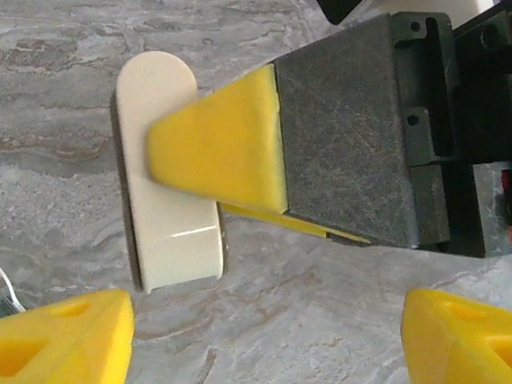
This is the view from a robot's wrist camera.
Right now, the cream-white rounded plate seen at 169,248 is 4 centimeters from the gripper tips.
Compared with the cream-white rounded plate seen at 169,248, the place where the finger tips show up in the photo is lower.
